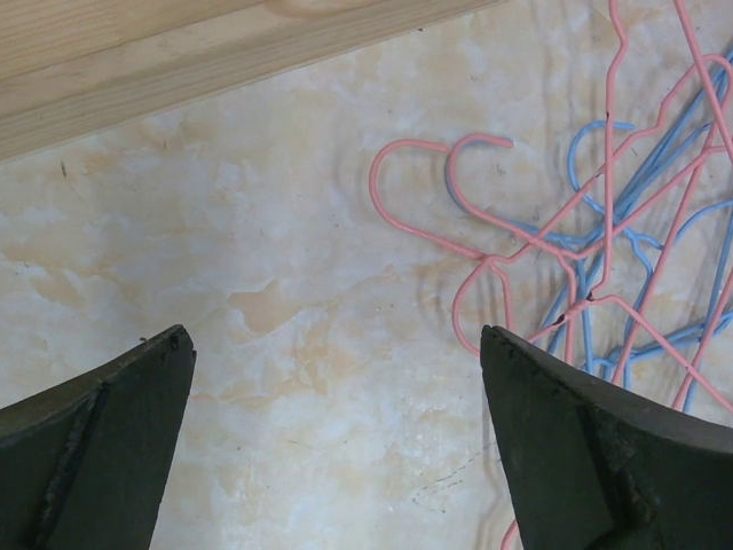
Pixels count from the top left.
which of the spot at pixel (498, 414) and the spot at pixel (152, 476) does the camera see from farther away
It's the spot at pixel (498, 414).

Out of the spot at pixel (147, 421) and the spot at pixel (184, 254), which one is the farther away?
I'd go with the spot at pixel (184, 254).

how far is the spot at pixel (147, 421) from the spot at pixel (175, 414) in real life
Approximately 2 centimeters.

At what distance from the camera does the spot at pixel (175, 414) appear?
Close to 13 centimeters.

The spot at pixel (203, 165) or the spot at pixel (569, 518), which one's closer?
The spot at pixel (569, 518) is the nearer one.

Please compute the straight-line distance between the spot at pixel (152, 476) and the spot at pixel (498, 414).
roughly 9 centimeters

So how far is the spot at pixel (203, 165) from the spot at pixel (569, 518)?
It's about 25 centimeters.

